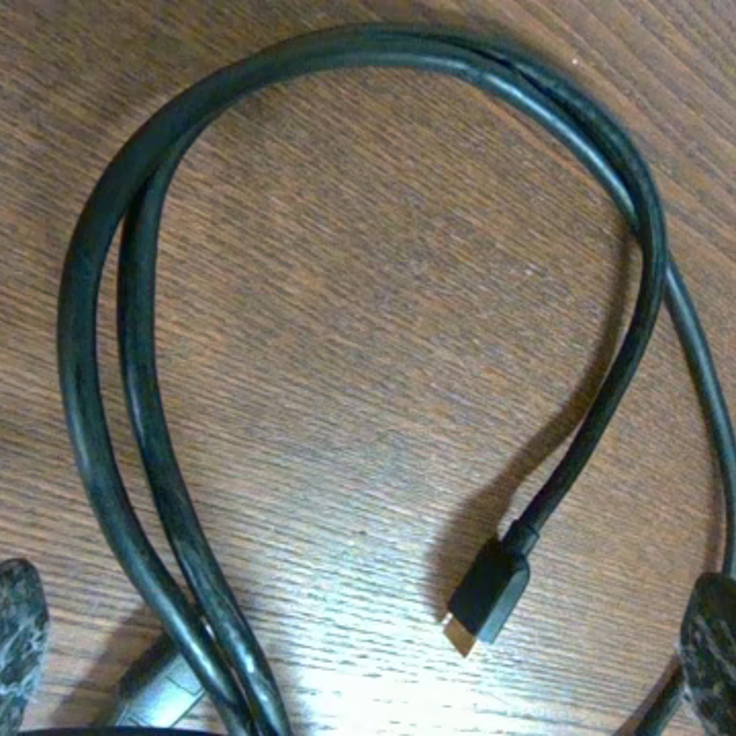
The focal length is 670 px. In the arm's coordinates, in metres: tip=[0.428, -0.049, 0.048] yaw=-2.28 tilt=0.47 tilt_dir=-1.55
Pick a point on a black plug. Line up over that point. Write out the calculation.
Black plug: at (491, 585)
Going straight down, the gripper lands at: (282, 482)
Offset right in the image ≈ 0.051 m
Offset up in the image ≈ -0.030 m
Image right, in the arm's axes = (cos(yaw), sin(yaw)) = (cos(-2.28), sin(-2.28)) = (-0.651, -0.759)
Image up, in the arm's axes = (-sin(yaw), cos(yaw)) = (0.759, -0.651)
Move = offset right × image right + offset up × image up = 0.051 × (-0.651, -0.759) + (-0.030) × (0.759, -0.651) = (-0.056, -0.019) m
Target = tip + move = (0.428, -0.049) + (-0.056, -0.019) = (0.372, -0.068) m
Length of the move = √((-0.056)² + (-0.019)²) = 0.059 m
Already lined up (within 0.02 m)? 0.059 ≥ 0.02, so no
